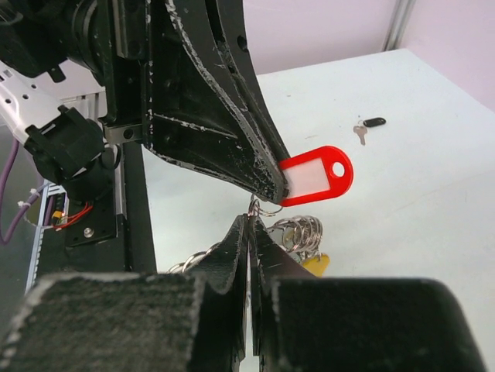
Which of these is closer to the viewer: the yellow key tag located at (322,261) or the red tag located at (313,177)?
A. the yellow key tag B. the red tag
B.
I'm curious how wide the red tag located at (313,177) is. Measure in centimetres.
2.2 cm
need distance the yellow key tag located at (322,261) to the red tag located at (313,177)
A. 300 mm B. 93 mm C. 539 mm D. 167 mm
A.
